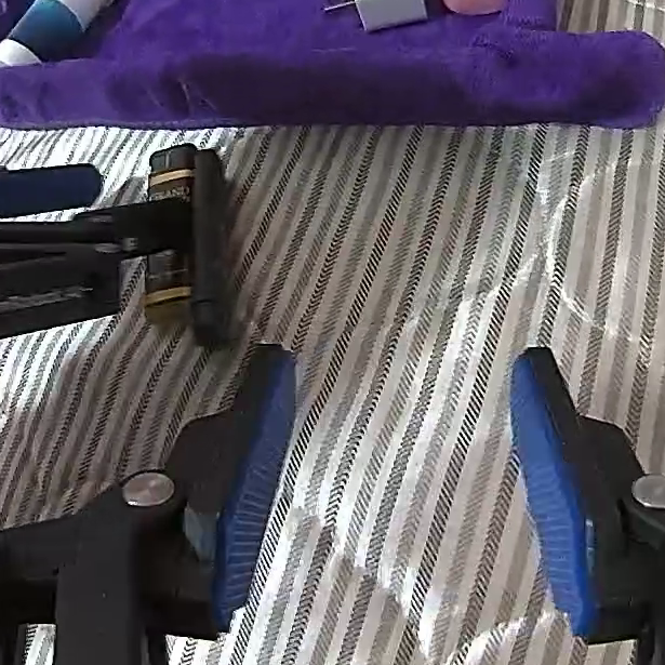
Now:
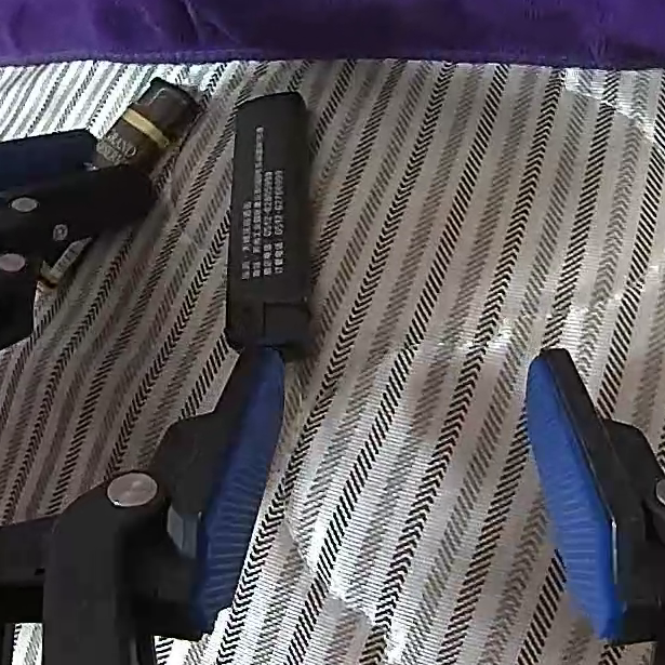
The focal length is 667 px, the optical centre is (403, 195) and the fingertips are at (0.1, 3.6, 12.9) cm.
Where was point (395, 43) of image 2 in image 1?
[338, 113]
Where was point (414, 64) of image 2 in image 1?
[352, 127]
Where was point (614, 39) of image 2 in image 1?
[495, 104]
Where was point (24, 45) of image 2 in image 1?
[47, 114]
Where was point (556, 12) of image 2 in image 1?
[452, 87]
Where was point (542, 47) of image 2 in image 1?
[443, 113]
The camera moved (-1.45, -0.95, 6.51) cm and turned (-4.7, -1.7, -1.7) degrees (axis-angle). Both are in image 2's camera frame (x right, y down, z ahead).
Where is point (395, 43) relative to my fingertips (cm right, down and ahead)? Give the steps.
Same point in image 1: (338, 113)
Lens distortion: small
Corrected for the turn = (338, 113) rotated by (4.7, 1.7, 1.7) degrees = (360, 55)
Disparity in x = 360 - 395 = -35 px
Pixels from centre = 360 - 403 = -43 px
Depth = (focal length * move right - pixels from centre * move ahead) / disparity = (667 * (-1.45) - (-43) * 6.51) / (-35) = (-967.15 - (-279.93)) / (-35) = -687.22 / (-35) = 19.6 cm
Right of the camera = (x - centre x) * depth / focal length = (395 - 403) * 19.6 / 667 = -0.2 cm
Down from the camera = (y - centre y) * depth / focal length = (43 - 195) * 19.6 / 667 = -4.5 cm
From the fingertips = (right, down, depth) - fingertips = (-0.2, -4.5, 19.6) - (0.1, 3.6, 12.9) = (-0.3, -8.1, 6.7) cm
Between the fingers? no
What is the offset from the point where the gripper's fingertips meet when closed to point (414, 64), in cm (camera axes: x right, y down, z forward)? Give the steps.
Same point in image 1: (352, 127)
Lens distortion: small
Corrected for the turn = (352, 127) rotated by (4.7, 1.7, 1.7) degrees = (374, 70)
Disparity in x = 374 - 414 = -40 px
Pixels from centre = 374 - 403 = -29 px
Depth = (focal length * move right - pixels from centre * move ahead) / disparity = (667 * (-1.45) - (-29) * 6.51) / (-40) = (-967.15 - (-188.79)) / (-40) = -778.36 / (-40) = 19.5 cm
Right of the camera = (x - centre x) * depth / focal length = (414 - 403) * 19.5 / 667 = 0.3 cm
Down from the camera = (y - centre y) * depth / focal length = (64 - 195) * 19.5 / 667 = -3.8 cm
From the fingertips = (right, down, depth) - fingertips = (0.3, -3.8, 19.5) - (0.1, 3.6, 12.9) = (0.2, -7.4, 6.6) cm
Between the fingers? no
